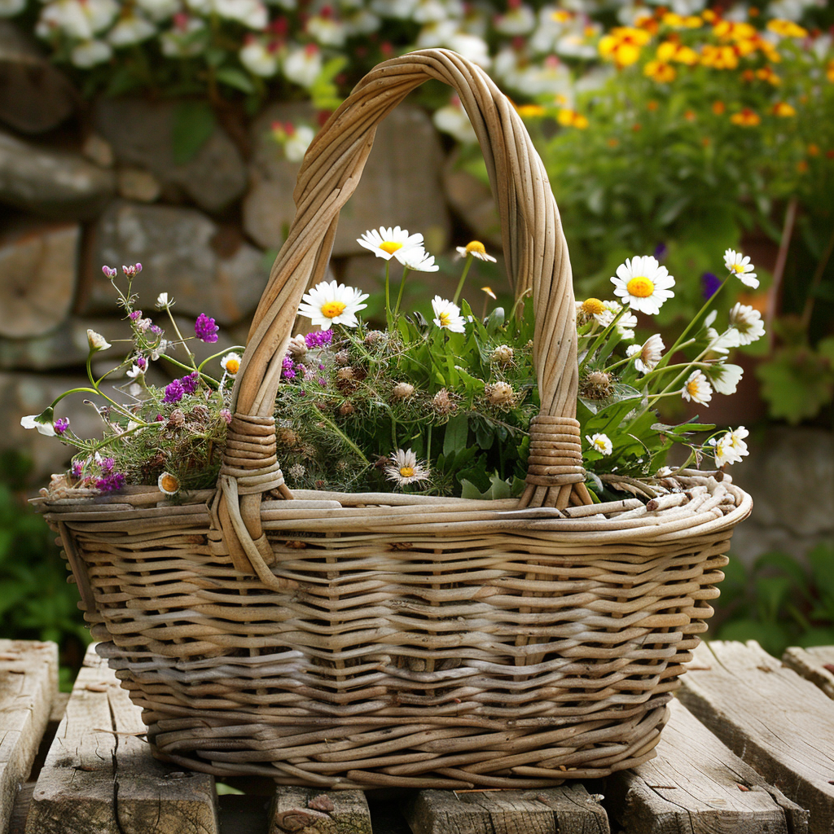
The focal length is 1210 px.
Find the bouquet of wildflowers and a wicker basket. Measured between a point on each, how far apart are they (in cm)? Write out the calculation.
Bouquet of wildflowers: at (422, 391), depth: about 71.4 cm
Wicker basket: at (405, 569), depth: about 65.9 cm
Difference across the image: about 9.9 cm
Depth difference = 71.4 - 65.9 = 5.5 cm
Distance = sqrt(difference across the image^2 + depth difference^2) = sqrt(9.9^2 + 5.5^2) = 11.3 cm
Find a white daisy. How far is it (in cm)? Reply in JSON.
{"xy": [332, 305], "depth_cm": 70.5}
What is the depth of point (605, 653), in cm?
68.0
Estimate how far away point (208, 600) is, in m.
0.672
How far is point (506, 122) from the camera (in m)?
0.685
